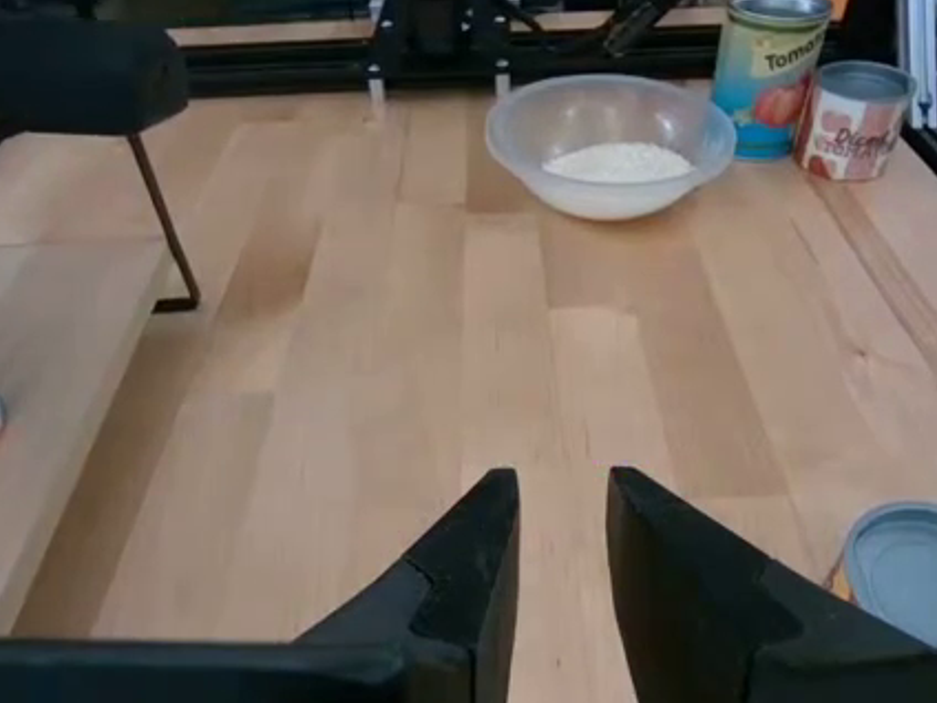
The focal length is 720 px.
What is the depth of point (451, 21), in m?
0.589
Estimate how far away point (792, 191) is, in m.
0.482
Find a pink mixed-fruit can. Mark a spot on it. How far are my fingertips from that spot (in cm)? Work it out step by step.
Where the fingertips would meet: at (558, 495), depth ≈ 11.0 cm
Pink mixed-fruit can: at (851, 122), depth ≈ 46.3 cm
Forward = object depth − fingertip depth = 46.3 − 11.0 = 35.3 cm
Right of the fingertips ≈ 22.4 cm
Down from the fingertips ≈ -18.0 cm
Total distance = √(forward² + right² + down²) = √(35.3² + 22.4² + (-18.0)²) = 45.5 cm
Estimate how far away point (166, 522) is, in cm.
30.4
